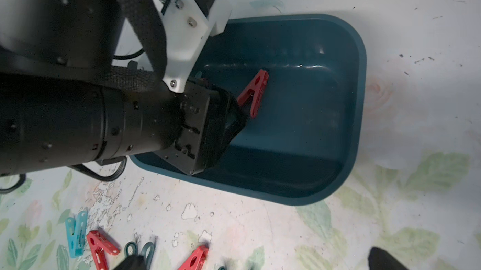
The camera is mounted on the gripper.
(1) Is it wrong to say that the red clothespin at 191,267 sits left of the teal clothespin at 76,224 from the camera's point of view?
Solution: Yes.
(2) Splitting the image down the middle and listing items per half, on which half's list, left or right, does the teal clothespin at 76,224 appear?
Solution: Left.
(3) Were the orange clothespin at 101,245 exchanged with an item placed at the very middle of the picture, in which direction, left or right, would the item be carried?
Solution: Left.
(4) If I put my fingers on the left side of the orange clothespin at 101,245, from the camera's view, are they between the orange clothespin at 101,245 and the red clothespin at 191,267?
Solution: No.
